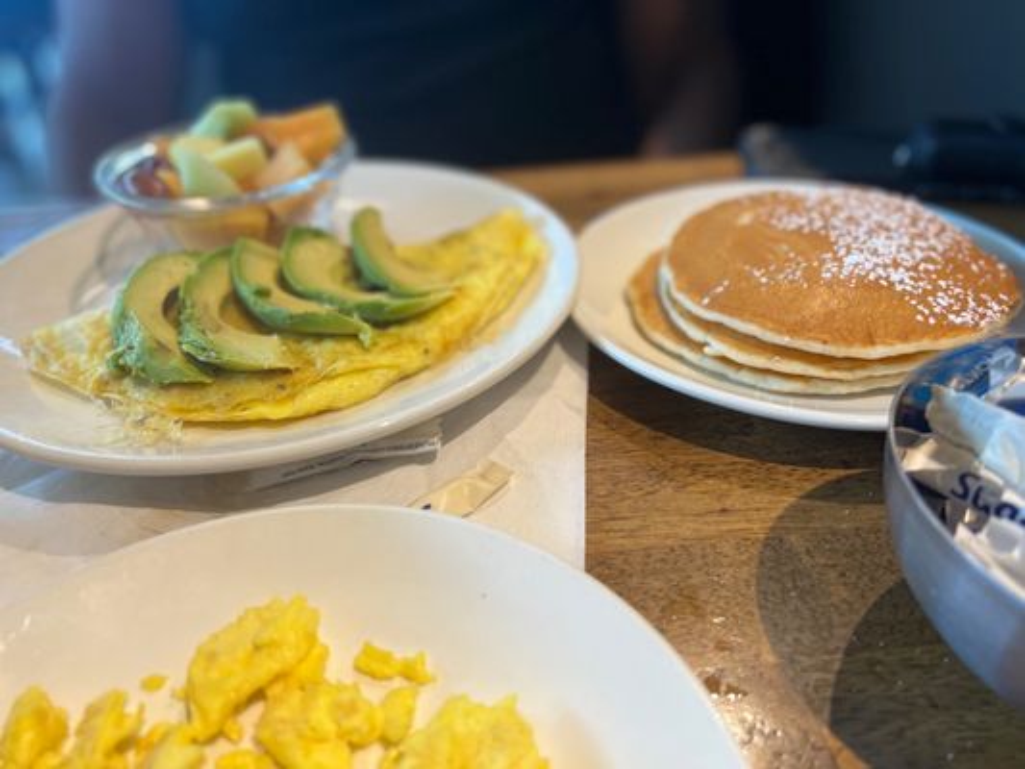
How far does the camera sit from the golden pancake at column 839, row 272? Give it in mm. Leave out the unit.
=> 503
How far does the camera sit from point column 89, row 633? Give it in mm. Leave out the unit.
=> 408
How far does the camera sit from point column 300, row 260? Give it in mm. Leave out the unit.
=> 529
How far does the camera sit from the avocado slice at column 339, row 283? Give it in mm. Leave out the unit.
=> 533
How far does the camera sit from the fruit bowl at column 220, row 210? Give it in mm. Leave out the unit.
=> 557
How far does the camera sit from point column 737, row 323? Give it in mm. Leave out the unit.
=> 494
